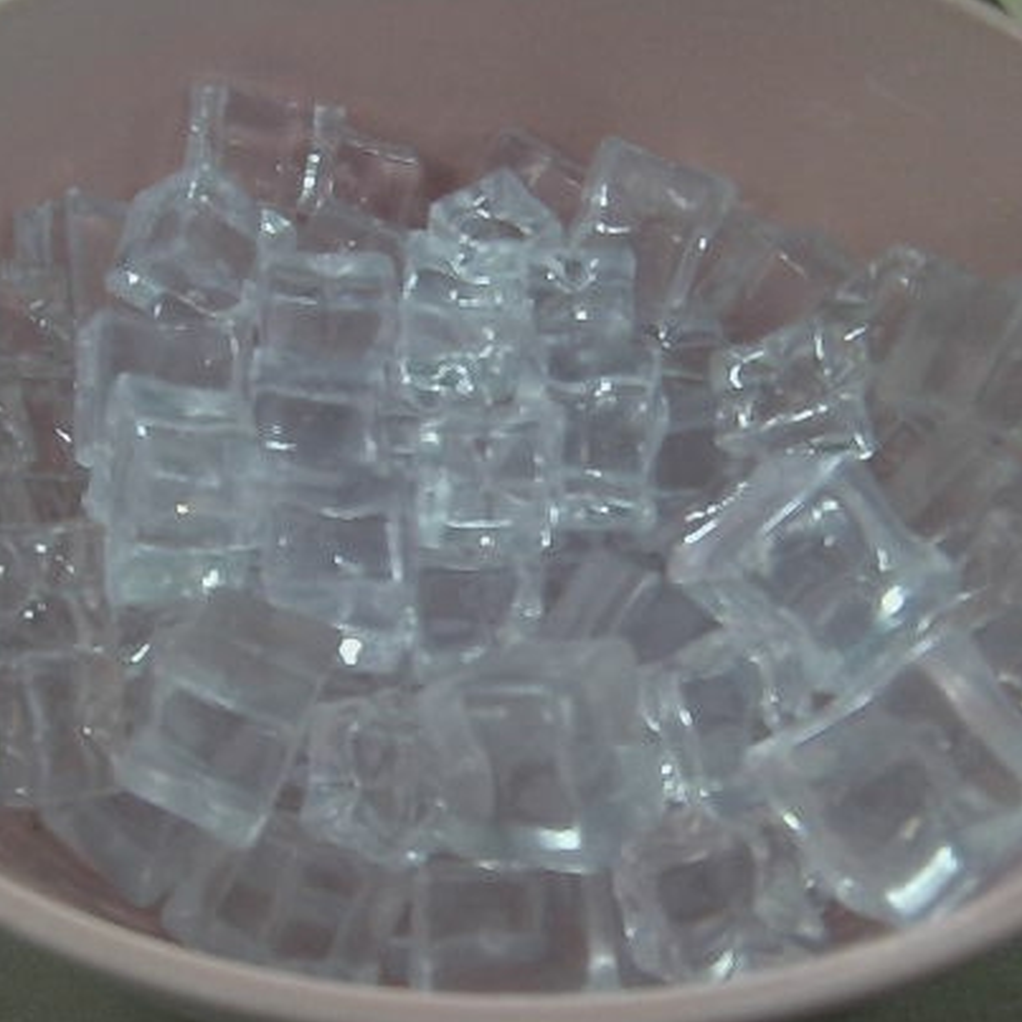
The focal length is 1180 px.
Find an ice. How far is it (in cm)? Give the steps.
Location: (226, 713)
Opposite edges: (153, 681), (298, 743)
Span in pixels = sqrt((298 - 153)^2 + (743 - 681)^2) = 158 px
Actual span ≈ 2.1 cm
Distance = focal length * actual span / span in pixels = 1180 * 2.1 / 158 = 15.7 cm
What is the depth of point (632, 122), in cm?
21.9
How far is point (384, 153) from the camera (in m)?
0.23
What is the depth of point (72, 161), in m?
0.21
